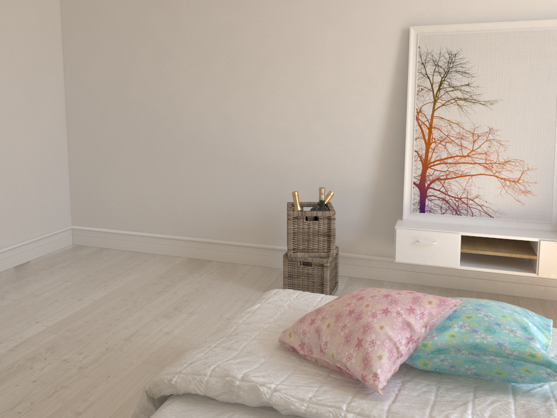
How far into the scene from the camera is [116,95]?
3.69m

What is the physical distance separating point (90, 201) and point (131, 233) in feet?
1.49

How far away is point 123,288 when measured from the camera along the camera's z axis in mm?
3168

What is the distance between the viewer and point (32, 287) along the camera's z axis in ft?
10.4

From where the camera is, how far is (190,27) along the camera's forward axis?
3.38 m

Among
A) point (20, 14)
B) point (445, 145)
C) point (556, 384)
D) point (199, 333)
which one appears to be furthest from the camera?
point (20, 14)

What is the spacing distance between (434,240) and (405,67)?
3.46 ft

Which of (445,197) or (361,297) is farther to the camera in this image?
(445,197)

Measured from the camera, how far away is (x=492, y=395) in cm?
115

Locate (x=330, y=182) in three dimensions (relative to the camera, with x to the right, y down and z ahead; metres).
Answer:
(0.34, -0.18, 3.28)

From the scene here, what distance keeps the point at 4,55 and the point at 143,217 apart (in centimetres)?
149

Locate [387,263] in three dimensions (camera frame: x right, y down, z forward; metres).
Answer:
(0.71, 0.35, 3.26)

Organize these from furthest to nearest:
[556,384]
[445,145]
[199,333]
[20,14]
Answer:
[20,14]
[445,145]
[199,333]
[556,384]

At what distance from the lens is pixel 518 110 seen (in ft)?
9.02

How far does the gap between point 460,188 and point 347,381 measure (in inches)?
77.8

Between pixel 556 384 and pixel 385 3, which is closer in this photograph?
pixel 556 384

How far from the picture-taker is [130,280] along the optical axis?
330 cm

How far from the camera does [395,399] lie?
3.71 ft

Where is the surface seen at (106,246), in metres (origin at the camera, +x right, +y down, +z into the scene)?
(-1.36, 0.29, 3.98)

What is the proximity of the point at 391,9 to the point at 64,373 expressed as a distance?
2.61m

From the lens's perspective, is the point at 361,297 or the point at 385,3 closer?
the point at 361,297

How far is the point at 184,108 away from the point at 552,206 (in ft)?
7.98

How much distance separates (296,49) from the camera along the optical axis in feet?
10.4
